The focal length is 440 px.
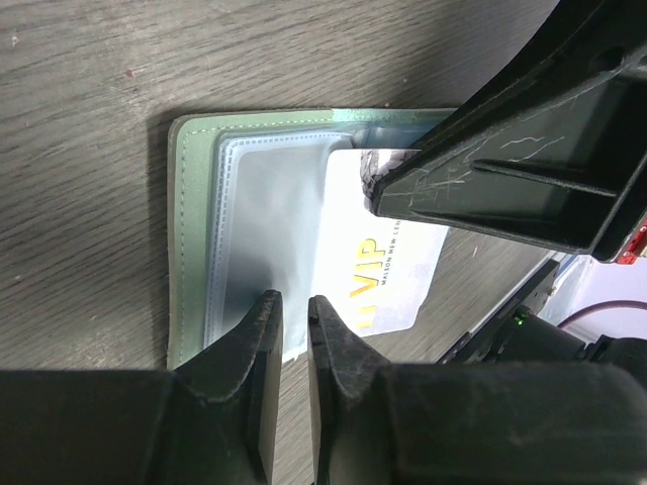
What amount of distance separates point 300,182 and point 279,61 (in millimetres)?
36

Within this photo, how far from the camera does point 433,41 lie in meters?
0.166

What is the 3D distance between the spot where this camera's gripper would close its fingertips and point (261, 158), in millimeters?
50

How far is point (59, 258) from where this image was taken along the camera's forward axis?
3.93 inches

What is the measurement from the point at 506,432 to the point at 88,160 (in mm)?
97

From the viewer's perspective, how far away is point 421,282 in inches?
8.27

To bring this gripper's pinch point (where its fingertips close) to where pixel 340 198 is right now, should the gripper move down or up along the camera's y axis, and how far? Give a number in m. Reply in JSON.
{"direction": "up", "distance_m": 0.034}

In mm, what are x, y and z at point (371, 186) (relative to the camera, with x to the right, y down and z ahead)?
(17, -20, 156)

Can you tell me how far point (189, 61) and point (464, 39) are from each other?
4.87 inches

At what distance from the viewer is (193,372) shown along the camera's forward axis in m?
0.077

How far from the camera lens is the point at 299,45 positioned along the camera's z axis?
123mm

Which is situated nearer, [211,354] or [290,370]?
[211,354]

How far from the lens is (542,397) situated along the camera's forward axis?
1.31 inches

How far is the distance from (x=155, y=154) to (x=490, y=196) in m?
0.114

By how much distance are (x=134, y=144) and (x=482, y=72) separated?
0.163 metres

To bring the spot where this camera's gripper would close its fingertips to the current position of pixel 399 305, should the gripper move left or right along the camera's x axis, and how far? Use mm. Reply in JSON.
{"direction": "right", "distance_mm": 47}

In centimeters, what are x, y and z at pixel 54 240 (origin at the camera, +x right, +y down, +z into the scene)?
(-6.2, 0.0, 9.7)

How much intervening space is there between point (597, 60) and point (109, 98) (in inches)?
5.38

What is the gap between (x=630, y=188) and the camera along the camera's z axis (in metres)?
0.148

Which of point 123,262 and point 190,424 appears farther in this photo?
point 123,262

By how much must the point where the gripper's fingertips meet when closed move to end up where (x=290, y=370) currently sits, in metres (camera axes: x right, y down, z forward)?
(-0.004, 0.039, 0.047)

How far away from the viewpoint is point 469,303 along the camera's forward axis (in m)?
0.337

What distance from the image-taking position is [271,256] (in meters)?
0.142

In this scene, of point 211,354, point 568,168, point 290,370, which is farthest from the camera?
point 290,370

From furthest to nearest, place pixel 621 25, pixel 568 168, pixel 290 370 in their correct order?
1. pixel 290 370
2. pixel 568 168
3. pixel 621 25

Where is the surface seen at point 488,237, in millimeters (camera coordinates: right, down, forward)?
(113, -3, 306)

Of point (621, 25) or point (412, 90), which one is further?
point (412, 90)
